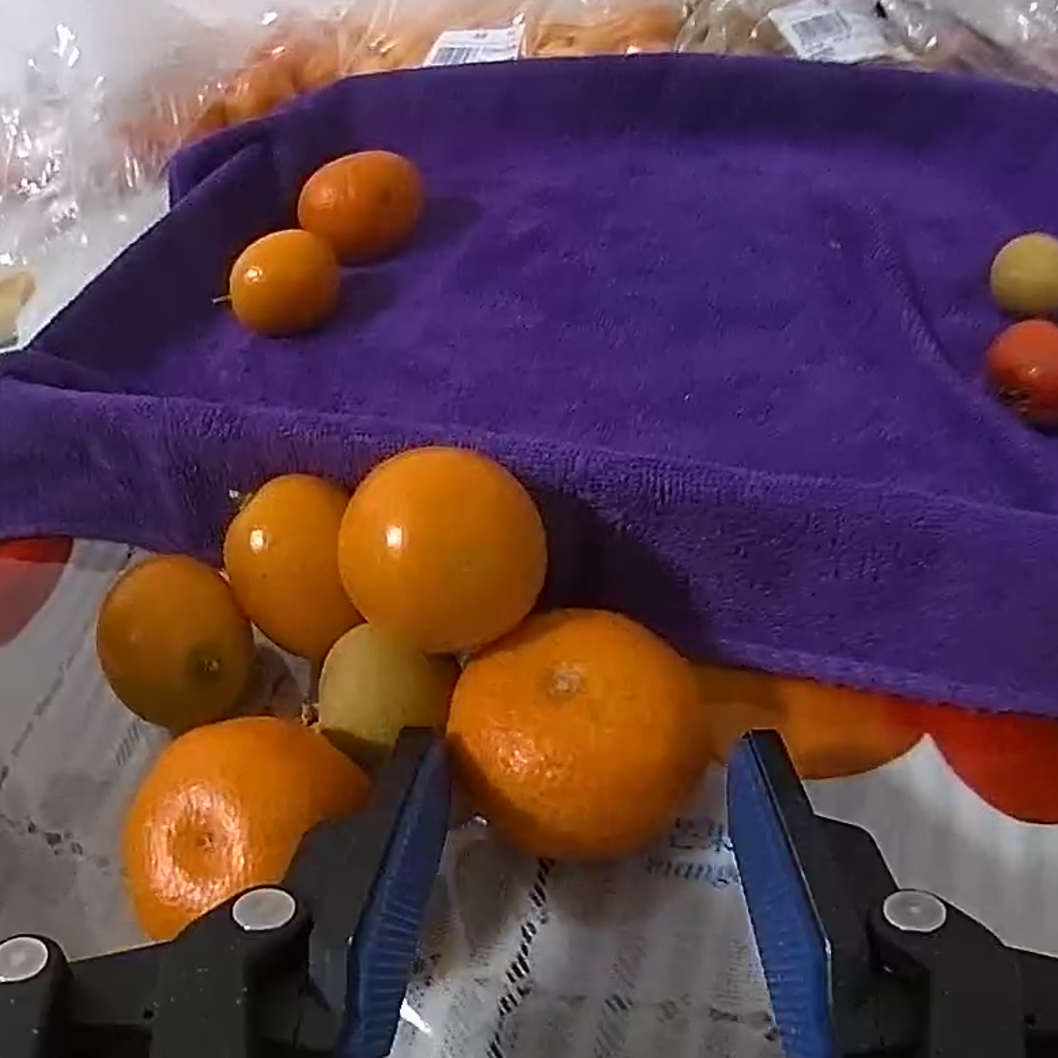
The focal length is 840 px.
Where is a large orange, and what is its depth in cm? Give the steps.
Pixel: (575, 726)
Edge pixels: (476, 805), (688, 667)
Size in the image = sqrt((688 - 476)^2 + (805 - 667)^2) = 253 px
Physical size ≈ 3.7 cm
Depth = focal length * physical size / size in the image = 840 * 3.7 / 253 = 12.3 cm
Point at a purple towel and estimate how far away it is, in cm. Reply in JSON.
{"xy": [690, 290], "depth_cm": 21.7}
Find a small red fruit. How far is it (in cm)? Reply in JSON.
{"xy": [1036, 363], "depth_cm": 15.7}
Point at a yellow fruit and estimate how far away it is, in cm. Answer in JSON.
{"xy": [176, 641], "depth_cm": 13.8}
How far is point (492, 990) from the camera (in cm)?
11.6
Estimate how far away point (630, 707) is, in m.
0.116
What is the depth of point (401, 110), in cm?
29.7
